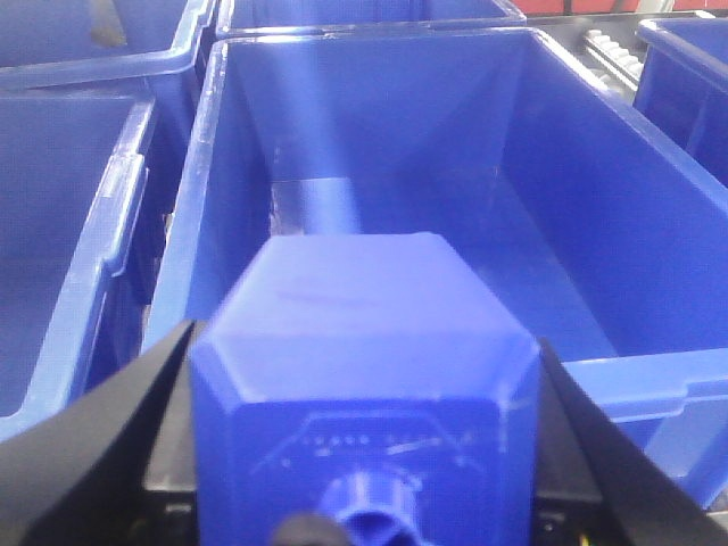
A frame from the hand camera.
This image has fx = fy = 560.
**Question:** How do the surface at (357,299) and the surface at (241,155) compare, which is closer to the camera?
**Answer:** The surface at (357,299).

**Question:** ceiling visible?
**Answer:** No.

